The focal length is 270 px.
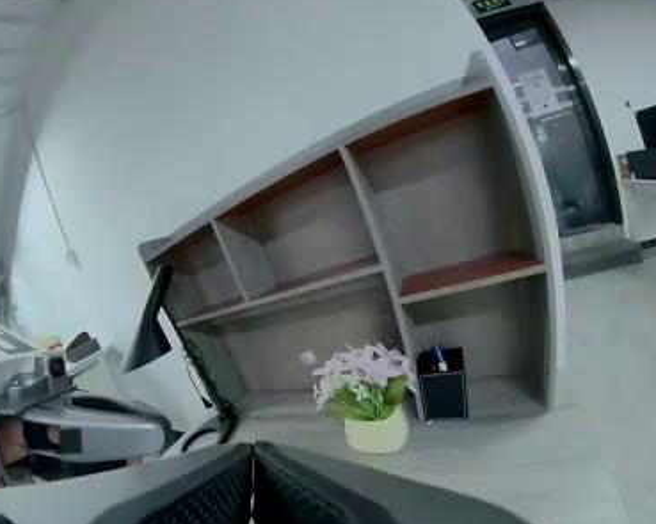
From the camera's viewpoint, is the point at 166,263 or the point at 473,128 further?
the point at 166,263

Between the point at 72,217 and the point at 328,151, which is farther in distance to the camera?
the point at 72,217

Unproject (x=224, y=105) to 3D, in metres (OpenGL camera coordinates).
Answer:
(-0.248, 0.425, -0.646)

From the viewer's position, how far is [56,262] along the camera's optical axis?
4.308 ft

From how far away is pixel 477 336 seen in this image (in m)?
0.573

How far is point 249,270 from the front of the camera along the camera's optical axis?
619 mm

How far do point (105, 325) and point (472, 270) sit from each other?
1758 millimetres

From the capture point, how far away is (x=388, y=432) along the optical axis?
449 millimetres

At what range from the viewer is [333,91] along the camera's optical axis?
559 mm

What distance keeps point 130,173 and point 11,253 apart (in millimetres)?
3168

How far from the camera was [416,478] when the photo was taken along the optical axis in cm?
37.5

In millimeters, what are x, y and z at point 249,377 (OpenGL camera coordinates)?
(-258, -393, -828)

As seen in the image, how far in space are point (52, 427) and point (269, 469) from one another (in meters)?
0.160

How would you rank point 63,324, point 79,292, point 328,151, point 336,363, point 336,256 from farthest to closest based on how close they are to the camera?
1. point 63,324
2. point 79,292
3. point 336,256
4. point 336,363
5. point 328,151

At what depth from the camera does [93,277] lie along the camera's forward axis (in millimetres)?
1131

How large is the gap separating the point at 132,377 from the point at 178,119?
1.525 m

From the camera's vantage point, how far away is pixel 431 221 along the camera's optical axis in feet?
1.827

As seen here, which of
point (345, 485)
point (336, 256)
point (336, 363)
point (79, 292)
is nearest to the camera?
point (345, 485)

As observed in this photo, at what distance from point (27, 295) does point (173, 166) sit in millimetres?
3332

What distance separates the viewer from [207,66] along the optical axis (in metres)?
0.635

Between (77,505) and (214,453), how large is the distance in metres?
0.054

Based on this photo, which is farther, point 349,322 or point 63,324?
point 63,324

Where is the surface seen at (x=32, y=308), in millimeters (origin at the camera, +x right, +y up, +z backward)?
(-3434, -385, -1945)
